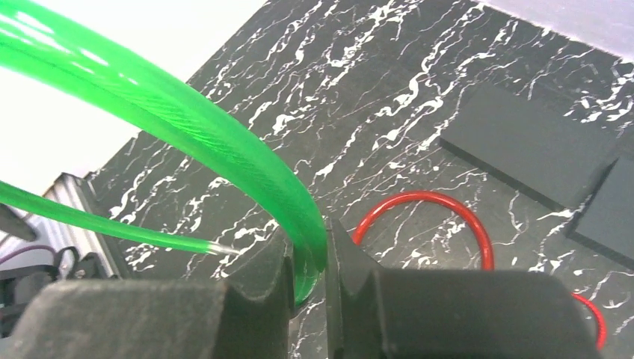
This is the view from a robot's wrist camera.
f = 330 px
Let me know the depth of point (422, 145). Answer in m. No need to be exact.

0.45 meters.

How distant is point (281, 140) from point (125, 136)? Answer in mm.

370 millimeters.

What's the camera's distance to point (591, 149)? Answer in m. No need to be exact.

0.36 meters.

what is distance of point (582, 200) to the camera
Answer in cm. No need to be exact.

36 centimeters.

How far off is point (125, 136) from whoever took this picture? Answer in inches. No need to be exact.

26 inches.

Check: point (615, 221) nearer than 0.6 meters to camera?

Yes.

